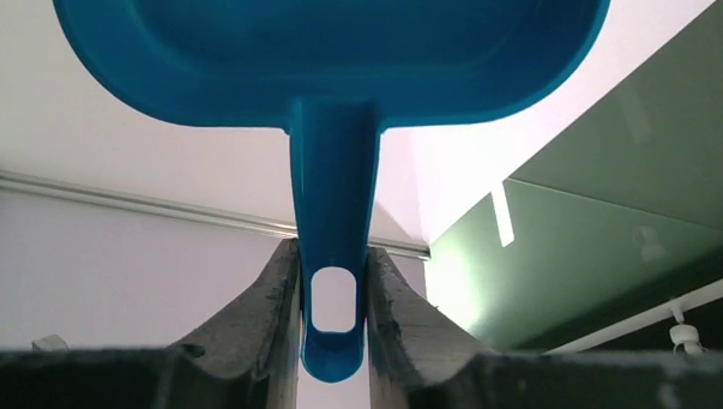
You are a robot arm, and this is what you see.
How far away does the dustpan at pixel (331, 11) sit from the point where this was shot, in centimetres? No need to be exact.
13
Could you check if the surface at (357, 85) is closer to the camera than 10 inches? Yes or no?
yes
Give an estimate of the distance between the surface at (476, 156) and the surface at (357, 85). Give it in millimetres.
823
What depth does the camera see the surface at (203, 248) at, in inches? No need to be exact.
42
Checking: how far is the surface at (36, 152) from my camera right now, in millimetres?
896
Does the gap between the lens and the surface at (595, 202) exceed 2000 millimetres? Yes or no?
no
